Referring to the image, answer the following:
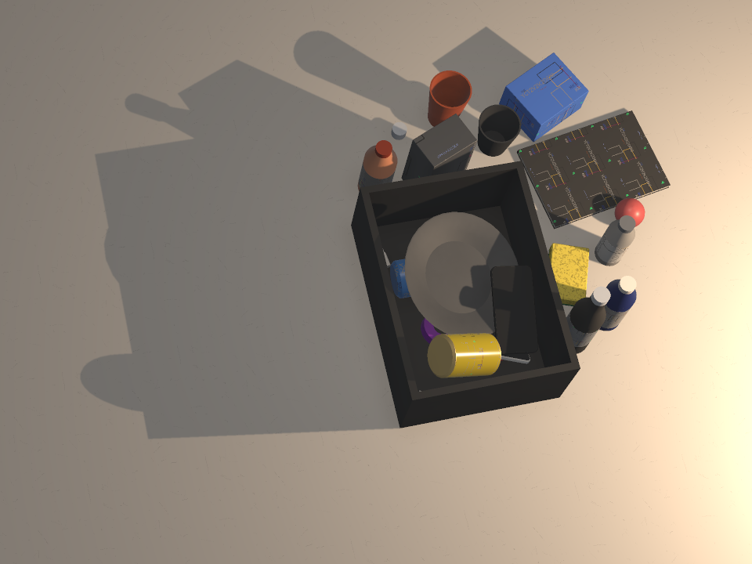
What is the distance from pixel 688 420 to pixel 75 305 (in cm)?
112.8

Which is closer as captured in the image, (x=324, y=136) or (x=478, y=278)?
(x=478, y=278)

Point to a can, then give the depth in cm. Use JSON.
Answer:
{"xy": [464, 355], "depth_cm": 279.2}

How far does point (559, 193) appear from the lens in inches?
123.88

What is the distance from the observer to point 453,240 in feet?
9.638

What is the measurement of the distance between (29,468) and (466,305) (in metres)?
0.809

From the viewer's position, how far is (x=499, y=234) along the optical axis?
116.56 inches

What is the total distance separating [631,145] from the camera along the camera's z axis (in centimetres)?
320.1

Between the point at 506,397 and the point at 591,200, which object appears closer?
the point at 506,397

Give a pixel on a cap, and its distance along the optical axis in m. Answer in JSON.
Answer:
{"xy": [399, 131], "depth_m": 3.147}

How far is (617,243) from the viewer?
3.020m

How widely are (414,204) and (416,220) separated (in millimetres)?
77

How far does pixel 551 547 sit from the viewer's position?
2909mm

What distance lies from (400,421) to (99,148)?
762 millimetres

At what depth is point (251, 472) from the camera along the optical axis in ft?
9.507

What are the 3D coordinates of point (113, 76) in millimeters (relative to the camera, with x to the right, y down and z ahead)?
(-497, -390, 3145)

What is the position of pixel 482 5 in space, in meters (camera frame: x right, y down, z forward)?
(0.211, -0.549, 3.291)

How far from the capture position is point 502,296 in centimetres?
292.0
